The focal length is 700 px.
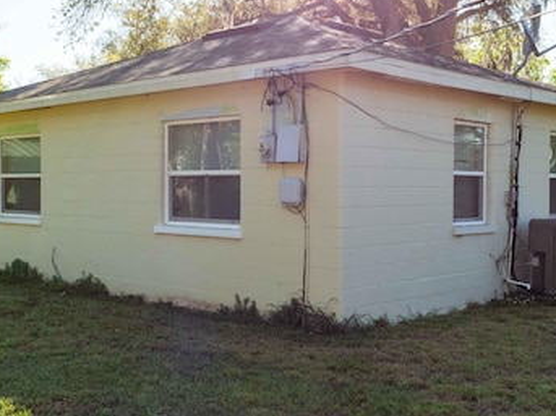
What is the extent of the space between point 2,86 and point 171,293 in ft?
117

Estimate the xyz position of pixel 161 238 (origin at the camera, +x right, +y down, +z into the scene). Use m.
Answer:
(-1.38, 0.36, 8.17)

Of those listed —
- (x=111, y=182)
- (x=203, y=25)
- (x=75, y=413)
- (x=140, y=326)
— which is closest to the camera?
(x=75, y=413)

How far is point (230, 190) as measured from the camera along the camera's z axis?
24.9ft

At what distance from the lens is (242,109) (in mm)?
7367

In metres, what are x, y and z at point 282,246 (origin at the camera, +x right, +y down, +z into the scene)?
(0.04, 0.39, 7.07)

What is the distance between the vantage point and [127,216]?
8578mm

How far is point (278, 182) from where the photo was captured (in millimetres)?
7065

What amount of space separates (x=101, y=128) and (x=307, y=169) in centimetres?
331

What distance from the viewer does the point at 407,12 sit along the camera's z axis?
19.1 metres

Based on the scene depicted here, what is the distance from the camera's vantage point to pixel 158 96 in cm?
814

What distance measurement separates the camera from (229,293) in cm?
754

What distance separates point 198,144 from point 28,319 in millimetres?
2658

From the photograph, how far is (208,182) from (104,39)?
51.6ft

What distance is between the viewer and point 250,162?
7.30 metres

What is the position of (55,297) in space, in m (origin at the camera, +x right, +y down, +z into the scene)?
(-2.76, 1.11, 8.47)

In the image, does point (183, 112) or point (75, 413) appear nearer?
point (75, 413)

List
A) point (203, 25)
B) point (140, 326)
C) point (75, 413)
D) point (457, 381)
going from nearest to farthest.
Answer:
point (75, 413) → point (457, 381) → point (140, 326) → point (203, 25)

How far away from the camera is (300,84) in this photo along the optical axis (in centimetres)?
681

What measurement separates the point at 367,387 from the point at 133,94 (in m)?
4.77

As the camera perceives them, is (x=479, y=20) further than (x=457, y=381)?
Yes

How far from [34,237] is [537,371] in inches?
280

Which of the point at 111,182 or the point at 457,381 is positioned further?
the point at 111,182
